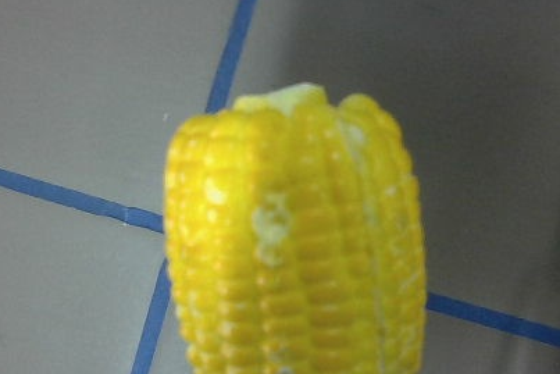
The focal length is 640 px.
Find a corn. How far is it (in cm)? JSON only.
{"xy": [296, 246], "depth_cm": 10.7}
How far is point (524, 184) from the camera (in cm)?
35.6
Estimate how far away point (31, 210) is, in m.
0.368
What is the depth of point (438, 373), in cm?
37.2
